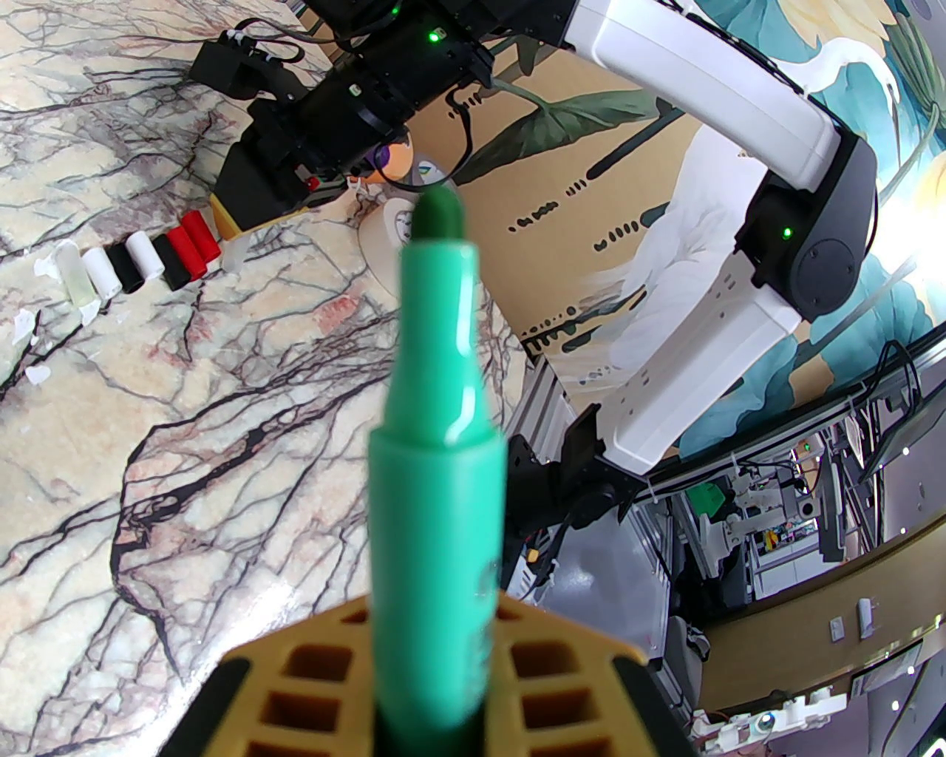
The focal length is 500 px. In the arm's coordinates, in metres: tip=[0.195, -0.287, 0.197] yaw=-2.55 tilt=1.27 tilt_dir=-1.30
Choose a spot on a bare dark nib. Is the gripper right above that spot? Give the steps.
Bare dark nib: pixel (439, 214)
Spot straight below the gripper: (143, 614)
Offset right in the image ≈ -0.048 m, ignoring height (the point only appears right of the landing spot because of the viewpoint)
Offset up in the image ≈ 0.022 m
Image right, in the arm's axes = (cos(yaw), sin(yaw)) = (cos(-2.55), sin(-2.55)) = (-0.830, -0.558)
Image up, in the arm's axes = (-sin(yaw), cos(yaw)) = (0.558, -0.830)
Move = offset right * image right + offset up * image up = -0.048 * (-0.830, -0.558) + 0.022 * (0.558, -0.830) = (0.052, 0.009) m
Target = tip + move = (0.195, -0.287) + (0.052, 0.009) = (0.247, -0.278) m
Length of the move = sqrt(0.052^2 + 0.009^2) = 0.053 m
Lined up (within 0.02 m)? 0.053 >= 0.02, so no
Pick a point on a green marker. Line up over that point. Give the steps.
Green marker: pixel (436, 412)
Spot straight below the gripper: (143, 614)
Offset right in the image ≈ -0.040 m, ignoring height (the point only appears right of the landing spot because of the viewpoint)
Offset up in the image ≈ 0.004 m
Image right, in the arm's axes = (cos(yaw), sin(yaw)) = (cos(-2.55), sin(-2.55)) = (-0.830, -0.558)
Image up, in the arm's axes = (-sin(yaw), cos(yaw)) = (0.558, -0.830)
Move = offset right * image right + offset up * image up = -0.040 * (-0.830, -0.558) + 0.004 * (0.558, -0.830) = (0.035, 0.019) m
Target = tip + move = (0.195, -0.287) + (0.035, 0.019) = (0.230, -0.268) m
Length of the move = sqrt(0.035^2 + 0.019^2) = 0.040 m
Already lined up (within 0.02 m)? 0.040 >= 0.02, so no
